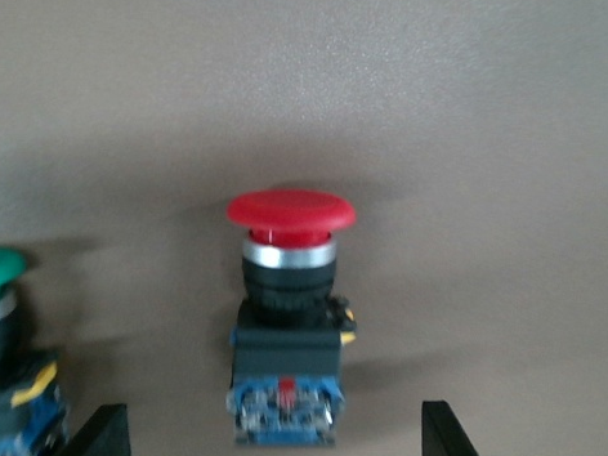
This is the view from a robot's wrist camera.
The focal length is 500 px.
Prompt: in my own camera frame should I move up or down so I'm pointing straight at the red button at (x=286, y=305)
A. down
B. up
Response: B

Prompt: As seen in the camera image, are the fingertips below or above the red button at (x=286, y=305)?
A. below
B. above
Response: A

